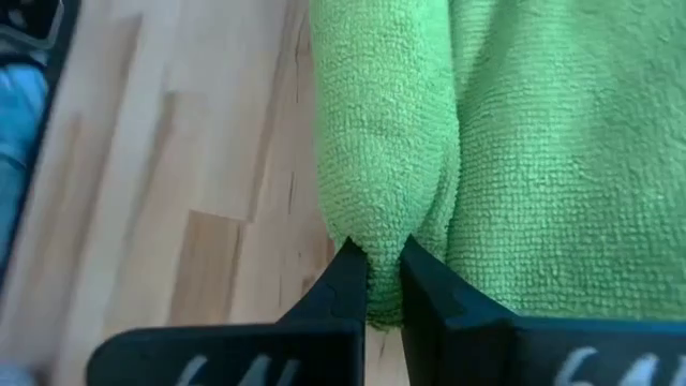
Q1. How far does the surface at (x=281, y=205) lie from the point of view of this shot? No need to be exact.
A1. 0.15 metres

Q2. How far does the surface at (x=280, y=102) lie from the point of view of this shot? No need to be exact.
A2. 0.16 metres

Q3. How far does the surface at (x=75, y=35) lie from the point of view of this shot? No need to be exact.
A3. 0.27 metres

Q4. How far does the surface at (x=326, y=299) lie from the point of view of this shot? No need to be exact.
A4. 0.07 metres

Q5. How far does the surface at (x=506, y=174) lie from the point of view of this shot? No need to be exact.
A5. 0.11 metres

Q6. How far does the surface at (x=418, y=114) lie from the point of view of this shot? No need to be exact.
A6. 0.10 metres

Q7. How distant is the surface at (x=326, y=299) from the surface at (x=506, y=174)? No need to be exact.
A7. 0.07 metres

